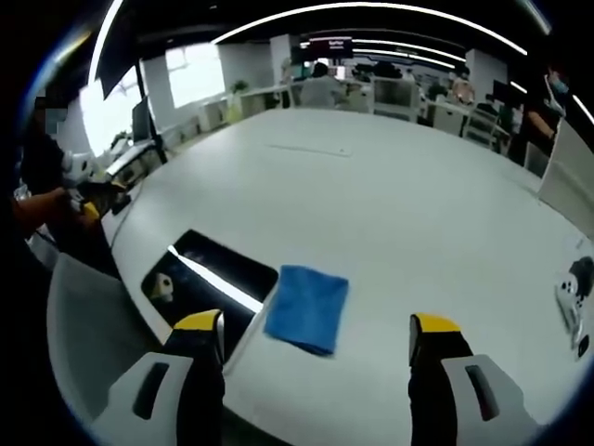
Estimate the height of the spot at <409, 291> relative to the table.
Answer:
Its height is 0 millimetres.
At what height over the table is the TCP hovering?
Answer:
The tips are 97 millimetres up.
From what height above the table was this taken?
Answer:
It's 227 millimetres up.
